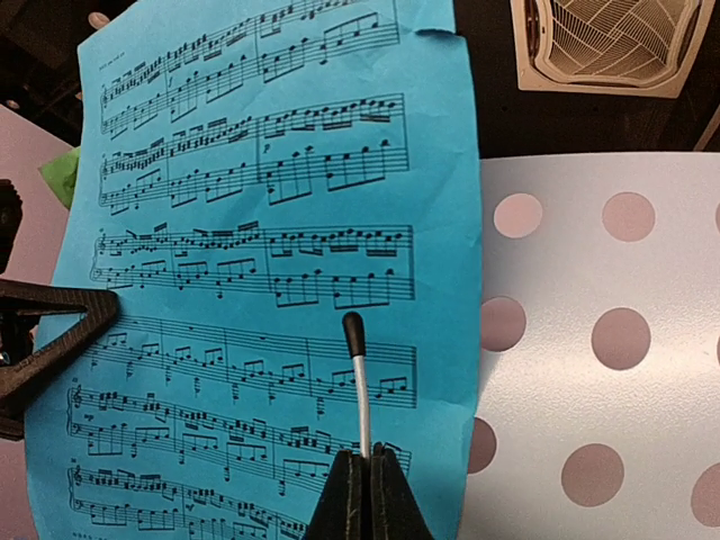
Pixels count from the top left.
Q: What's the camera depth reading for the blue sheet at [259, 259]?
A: 14.1 centimeters.
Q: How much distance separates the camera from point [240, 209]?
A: 14.0 centimeters.
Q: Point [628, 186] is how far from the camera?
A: 12.0 centimeters.
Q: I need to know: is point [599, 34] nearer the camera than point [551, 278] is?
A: No.
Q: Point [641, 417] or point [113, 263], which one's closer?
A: Point [641, 417].
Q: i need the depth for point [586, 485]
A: 9.0 centimeters.
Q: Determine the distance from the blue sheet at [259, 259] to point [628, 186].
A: 14.5 centimeters.
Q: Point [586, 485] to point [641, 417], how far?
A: 2.7 centimeters.
